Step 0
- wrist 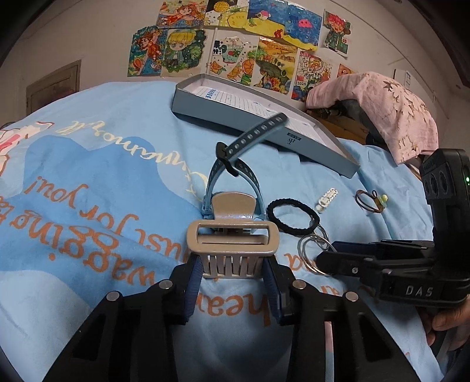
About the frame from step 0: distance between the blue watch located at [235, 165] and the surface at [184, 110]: 6in.
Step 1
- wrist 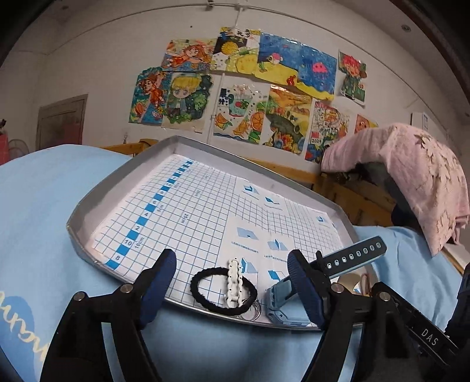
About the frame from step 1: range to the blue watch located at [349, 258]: 4in.
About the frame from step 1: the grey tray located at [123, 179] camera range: 7in.
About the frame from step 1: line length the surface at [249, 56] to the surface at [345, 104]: 25in.
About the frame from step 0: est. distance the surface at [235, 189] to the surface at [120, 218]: 4in.
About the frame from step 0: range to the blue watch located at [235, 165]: 5in.
